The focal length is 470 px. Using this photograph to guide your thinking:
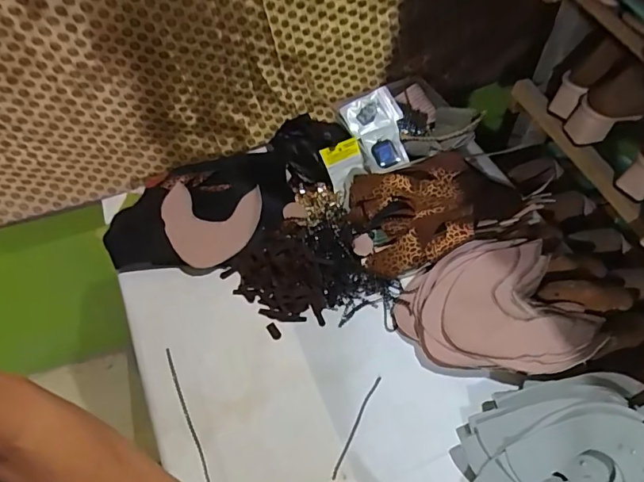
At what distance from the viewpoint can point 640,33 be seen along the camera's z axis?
55.4 cm

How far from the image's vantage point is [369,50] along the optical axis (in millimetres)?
914

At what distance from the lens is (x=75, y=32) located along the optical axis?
72.7 cm

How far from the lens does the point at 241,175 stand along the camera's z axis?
2.793 ft

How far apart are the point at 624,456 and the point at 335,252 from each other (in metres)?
0.443

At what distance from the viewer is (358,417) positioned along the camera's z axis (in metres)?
0.632

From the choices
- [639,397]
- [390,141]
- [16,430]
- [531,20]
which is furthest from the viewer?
[531,20]

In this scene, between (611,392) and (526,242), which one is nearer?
(611,392)

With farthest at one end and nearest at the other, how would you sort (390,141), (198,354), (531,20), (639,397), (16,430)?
(531,20) > (390,141) > (198,354) > (639,397) > (16,430)

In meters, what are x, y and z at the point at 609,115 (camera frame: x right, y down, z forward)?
(0.418, -0.183, 0.679)

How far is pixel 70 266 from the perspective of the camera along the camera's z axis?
111.1 cm

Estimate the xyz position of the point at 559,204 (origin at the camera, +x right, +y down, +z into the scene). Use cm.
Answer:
(43.6, -6.8, 85.6)

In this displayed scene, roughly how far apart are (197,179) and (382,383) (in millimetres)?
481

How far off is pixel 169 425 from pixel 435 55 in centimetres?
84.4

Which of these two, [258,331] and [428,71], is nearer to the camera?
[258,331]

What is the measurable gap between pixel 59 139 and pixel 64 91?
108mm

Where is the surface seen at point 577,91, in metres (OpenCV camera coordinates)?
(0.402, -0.235, 0.733)

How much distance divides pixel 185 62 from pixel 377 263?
49.1cm

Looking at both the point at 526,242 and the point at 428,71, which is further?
the point at 428,71

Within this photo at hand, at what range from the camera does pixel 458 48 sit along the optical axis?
982mm

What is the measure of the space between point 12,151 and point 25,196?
11.2cm

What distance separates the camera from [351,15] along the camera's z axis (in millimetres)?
845

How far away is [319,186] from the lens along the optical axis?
0.806 meters
